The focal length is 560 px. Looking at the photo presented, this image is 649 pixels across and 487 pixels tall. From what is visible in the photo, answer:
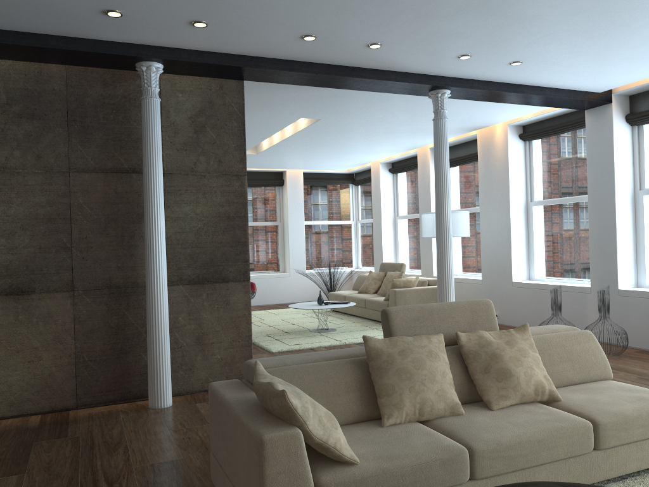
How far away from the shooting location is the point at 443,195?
5875 mm

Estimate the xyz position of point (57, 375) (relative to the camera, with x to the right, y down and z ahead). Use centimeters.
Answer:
(-222, 109, 468)

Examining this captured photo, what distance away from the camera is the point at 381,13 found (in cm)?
410

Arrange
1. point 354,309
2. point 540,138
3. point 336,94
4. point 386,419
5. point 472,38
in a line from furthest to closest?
point 354,309 > point 540,138 > point 336,94 > point 472,38 > point 386,419

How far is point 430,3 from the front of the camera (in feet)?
13.0

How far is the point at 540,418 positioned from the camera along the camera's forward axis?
115 inches

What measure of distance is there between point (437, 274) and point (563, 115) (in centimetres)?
345

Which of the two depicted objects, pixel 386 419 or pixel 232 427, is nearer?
pixel 232 427

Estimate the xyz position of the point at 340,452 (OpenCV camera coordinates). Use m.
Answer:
(0.07, 0.88, 2.36)

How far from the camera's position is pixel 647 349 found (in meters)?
6.38

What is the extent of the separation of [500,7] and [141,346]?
3985mm

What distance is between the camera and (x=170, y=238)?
16.6 feet

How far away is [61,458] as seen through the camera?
3639mm

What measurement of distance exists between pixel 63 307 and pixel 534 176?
6.63m

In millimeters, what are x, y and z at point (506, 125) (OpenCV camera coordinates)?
(2699, -1748, 8356)

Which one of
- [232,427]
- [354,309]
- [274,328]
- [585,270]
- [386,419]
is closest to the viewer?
[232,427]

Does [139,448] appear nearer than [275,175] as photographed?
Yes

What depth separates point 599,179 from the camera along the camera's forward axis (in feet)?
22.6

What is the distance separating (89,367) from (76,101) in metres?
2.26

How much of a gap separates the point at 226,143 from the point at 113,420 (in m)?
2.59

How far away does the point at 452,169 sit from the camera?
33.4ft

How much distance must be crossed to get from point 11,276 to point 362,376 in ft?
10.4

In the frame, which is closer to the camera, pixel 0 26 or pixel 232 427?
pixel 232 427
